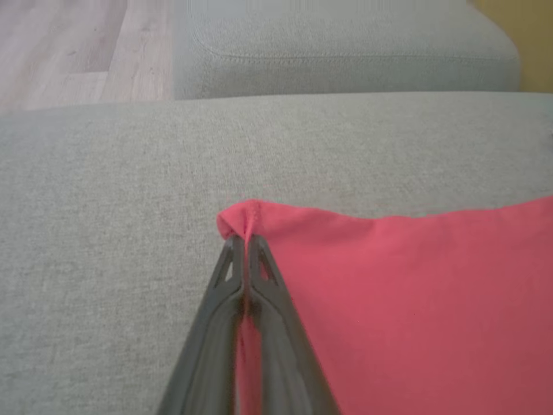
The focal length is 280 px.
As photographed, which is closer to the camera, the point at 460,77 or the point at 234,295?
the point at 234,295

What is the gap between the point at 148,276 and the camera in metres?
0.13

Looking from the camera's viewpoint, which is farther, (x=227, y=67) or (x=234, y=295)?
(x=227, y=67)

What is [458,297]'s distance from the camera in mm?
143

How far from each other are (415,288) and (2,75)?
128.2cm

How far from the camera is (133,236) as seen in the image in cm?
14.3

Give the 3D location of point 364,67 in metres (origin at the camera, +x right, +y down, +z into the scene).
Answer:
(0.119, -0.191, 0.403)

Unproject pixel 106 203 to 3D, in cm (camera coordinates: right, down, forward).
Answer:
(-10.0, -0.3, 15.5)

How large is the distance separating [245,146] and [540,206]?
19.0 centimetres

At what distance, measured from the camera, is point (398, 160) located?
200 mm

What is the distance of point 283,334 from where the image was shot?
6.4 cm

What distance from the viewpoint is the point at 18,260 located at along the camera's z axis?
0.13 meters

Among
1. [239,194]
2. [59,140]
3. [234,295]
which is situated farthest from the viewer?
[59,140]

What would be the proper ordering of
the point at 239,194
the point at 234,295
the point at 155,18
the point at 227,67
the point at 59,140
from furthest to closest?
the point at 155,18 > the point at 227,67 > the point at 59,140 > the point at 239,194 > the point at 234,295

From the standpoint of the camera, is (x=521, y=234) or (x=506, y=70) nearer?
(x=521, y=234)

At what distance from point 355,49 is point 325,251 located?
353 mm

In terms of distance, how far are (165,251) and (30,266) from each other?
0.07 m

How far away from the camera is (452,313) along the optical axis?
0.14 m

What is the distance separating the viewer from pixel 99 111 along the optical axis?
225 mm

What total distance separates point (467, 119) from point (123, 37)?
1.26 m

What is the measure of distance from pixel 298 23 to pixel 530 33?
1.408ft

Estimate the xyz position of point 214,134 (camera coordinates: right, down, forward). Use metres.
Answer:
(-0.046, -0.054, 0.207)

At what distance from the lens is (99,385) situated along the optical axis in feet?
0.33
